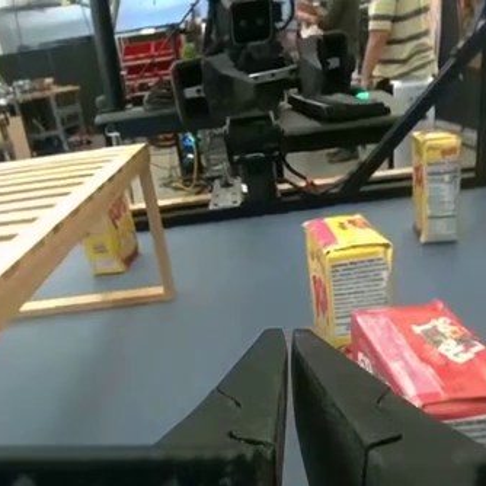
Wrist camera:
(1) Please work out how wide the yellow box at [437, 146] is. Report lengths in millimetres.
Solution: 50 mm
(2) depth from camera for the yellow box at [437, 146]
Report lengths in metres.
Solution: Approximately 0.518 m.
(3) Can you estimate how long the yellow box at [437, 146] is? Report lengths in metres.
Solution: Around 0.125 m, longest side.
